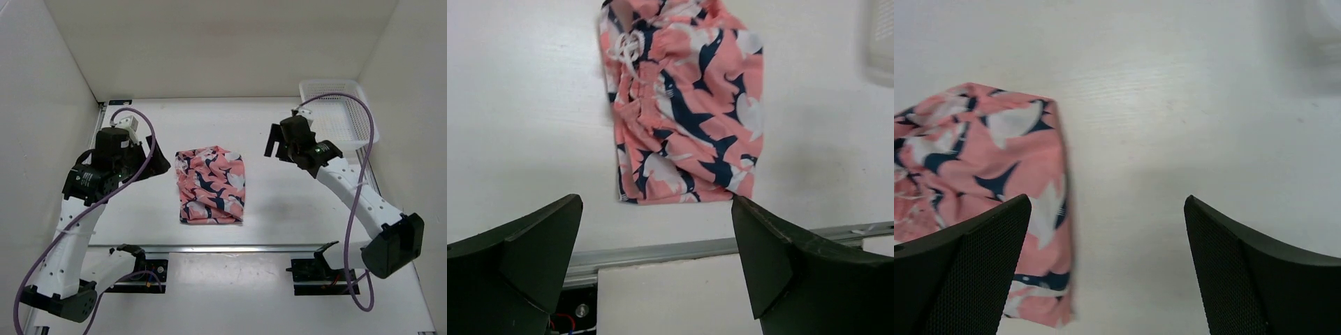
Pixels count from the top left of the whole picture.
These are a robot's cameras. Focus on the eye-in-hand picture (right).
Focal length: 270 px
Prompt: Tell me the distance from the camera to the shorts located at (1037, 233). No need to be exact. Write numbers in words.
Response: thirty-three centimetres

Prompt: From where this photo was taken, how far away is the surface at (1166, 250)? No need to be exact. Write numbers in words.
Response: thirty-four centimetres

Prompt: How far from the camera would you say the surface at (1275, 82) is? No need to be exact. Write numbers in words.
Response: thirty-one centimetres

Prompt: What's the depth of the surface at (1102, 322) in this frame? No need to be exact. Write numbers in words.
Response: thirty-six centimetres

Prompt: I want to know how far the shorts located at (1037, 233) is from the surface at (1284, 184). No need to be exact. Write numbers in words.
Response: twenty-nine centimetres

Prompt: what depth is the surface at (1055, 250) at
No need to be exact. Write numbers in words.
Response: thirty-three centimetres

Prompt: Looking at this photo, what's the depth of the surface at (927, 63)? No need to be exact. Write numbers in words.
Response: thirty-eight centimetres

